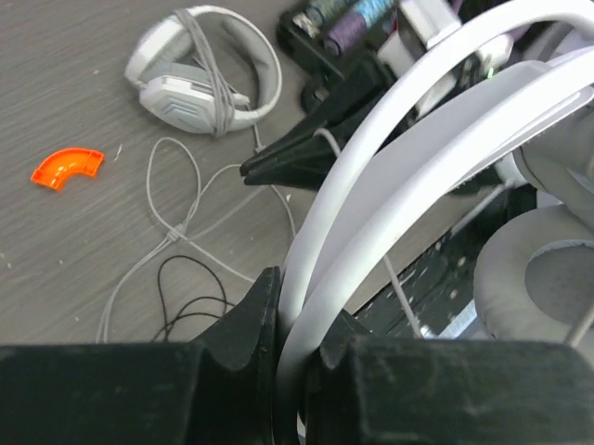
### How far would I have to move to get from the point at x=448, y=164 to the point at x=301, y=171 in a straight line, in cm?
approx. 24.1 centimeters

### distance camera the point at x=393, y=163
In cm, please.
approx. 9.6 centimeters

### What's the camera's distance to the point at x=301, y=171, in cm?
approx. 31.4 centimeters

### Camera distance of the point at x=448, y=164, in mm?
approx. 75 millimeters

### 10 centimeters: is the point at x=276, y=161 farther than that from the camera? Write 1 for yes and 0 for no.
1

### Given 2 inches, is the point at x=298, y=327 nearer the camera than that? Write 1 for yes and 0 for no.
0

